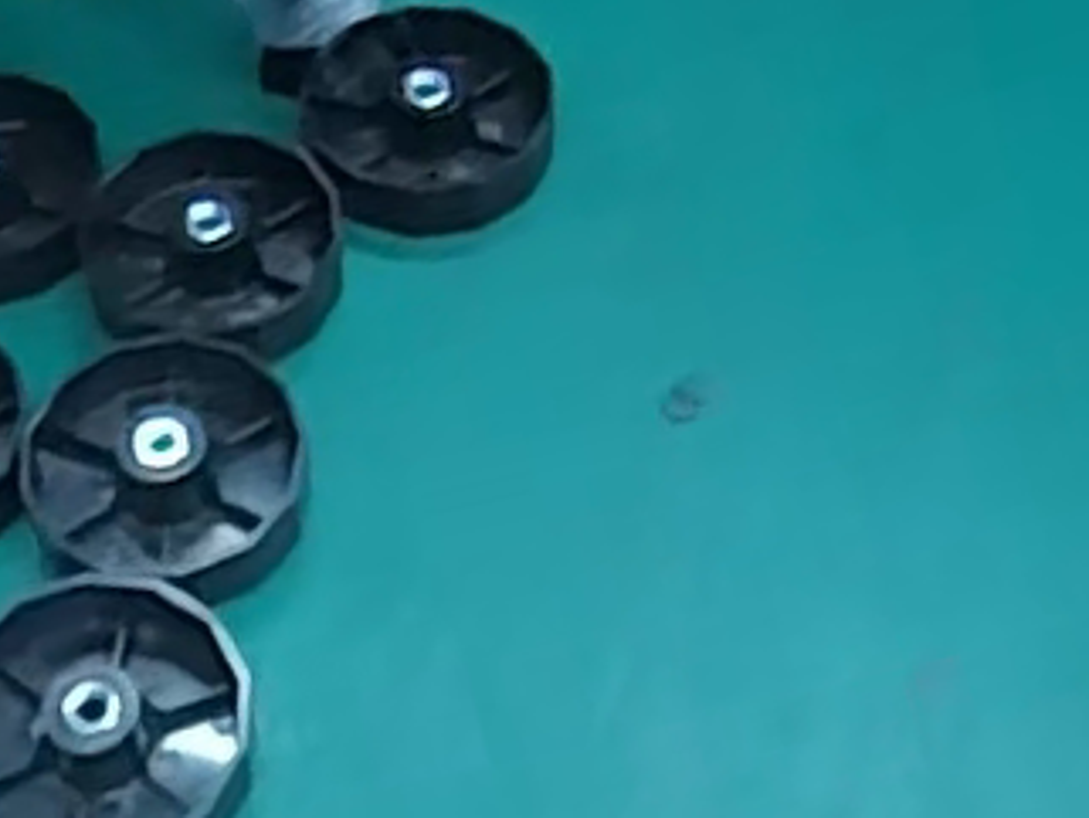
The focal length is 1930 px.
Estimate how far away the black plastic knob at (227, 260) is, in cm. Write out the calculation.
Endpoints: (81, 245), (342, 245)
True size ≈ 6.9 cm
Apparent size = 342 − 81 = 261 px
Depth = focal length × true size ÷ apparent size = 1930 × 6.9 ÷ 261 = 51.0 cm
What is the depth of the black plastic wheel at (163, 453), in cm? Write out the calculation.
Endpoints: (20, 470), (308, 470)
True size ≈ 7.0 cm
Apparent size = 308 − 20 = 288 px
Depth = focal length × true size ÷ apparent size = 1930 × 7.0 ÷ 288 = 46.9 cm
